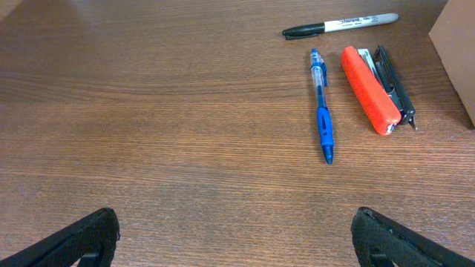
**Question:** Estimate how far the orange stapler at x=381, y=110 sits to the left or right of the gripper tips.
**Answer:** Probably 124 millimetres to the right.

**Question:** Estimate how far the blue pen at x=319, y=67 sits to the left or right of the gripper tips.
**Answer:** Probably 88 millimetres to the right.

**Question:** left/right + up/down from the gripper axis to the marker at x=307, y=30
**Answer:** It's 86 millimetres to the right and 56 millimetres up in the gripper's frame.

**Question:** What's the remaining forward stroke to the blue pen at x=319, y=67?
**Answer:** Around 194 millimetres forward.

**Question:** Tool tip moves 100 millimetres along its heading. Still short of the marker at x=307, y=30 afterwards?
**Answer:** Yes.

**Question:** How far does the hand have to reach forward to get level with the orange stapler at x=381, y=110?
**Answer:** 123 millimetres more.

